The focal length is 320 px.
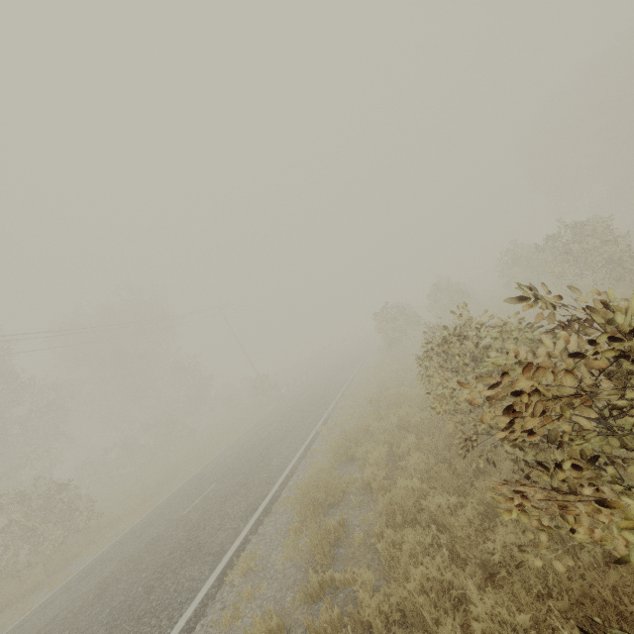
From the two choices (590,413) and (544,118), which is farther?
(544,118)

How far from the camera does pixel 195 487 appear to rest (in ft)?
42.1

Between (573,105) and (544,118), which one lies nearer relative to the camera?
(573,105)

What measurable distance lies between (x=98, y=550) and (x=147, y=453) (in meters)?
15.0

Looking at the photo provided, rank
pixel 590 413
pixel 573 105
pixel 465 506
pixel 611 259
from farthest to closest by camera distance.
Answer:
pixel 573 105 → pixel 611 259 → pixel 465 506 → pixel 590 413

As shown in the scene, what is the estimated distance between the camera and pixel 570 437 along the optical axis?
2.86 metres

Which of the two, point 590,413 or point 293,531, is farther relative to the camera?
point 293,531

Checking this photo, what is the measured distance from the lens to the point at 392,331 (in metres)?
22.1

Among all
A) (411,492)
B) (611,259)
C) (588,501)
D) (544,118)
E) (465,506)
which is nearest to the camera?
(588,501)

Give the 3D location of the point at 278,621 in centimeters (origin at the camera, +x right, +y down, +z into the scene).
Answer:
(-53, 426, 444)

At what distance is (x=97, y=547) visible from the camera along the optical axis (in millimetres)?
12156

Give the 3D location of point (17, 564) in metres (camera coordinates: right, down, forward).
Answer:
(-12.23, 10.09, 12.94)

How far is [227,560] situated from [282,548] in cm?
135

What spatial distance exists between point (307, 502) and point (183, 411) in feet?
92.4

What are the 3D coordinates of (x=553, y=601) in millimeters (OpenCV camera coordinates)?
(2217, 2673, 2975)

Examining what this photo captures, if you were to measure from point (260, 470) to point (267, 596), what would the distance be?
6078 mm

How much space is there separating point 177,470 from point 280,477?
11.6 meters

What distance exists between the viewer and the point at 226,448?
59.4 feet

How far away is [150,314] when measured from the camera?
32.3 m

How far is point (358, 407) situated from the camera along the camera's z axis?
45.9 feet

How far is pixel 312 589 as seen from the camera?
484 centimetres

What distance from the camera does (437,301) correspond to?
2234 cm
